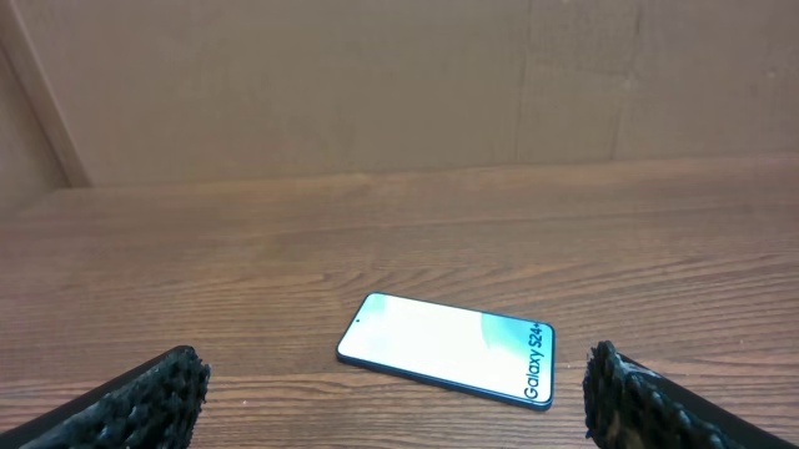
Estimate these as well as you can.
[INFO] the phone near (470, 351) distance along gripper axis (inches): 6.2
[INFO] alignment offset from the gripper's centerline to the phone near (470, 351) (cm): 5.2 to the right / 14.3 down
